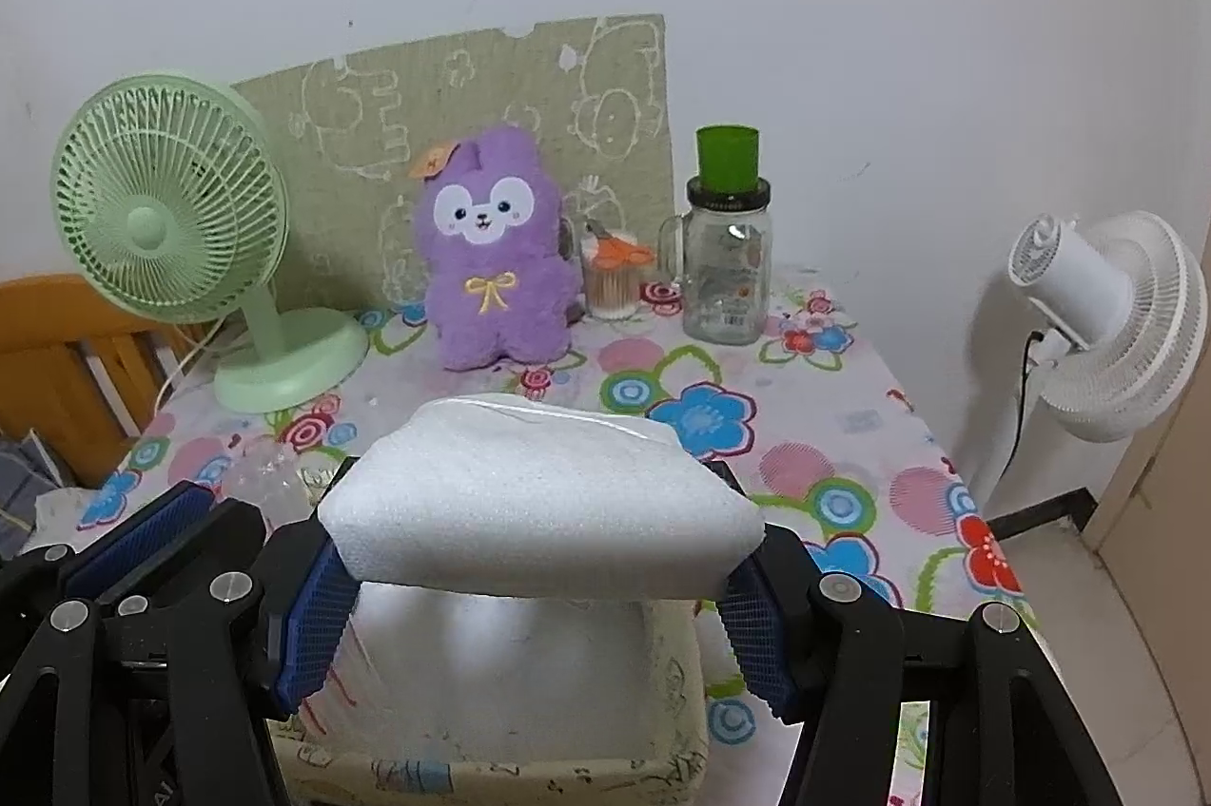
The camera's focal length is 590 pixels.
**Can the hand, opened 50 mm, get around the purple plush near (x=504, y=285)? Answer yes or no.**
No.

**From this vantage point, how far off is the purple plush near (x=504, y=285)? A rough figure will do.**
499 mm.

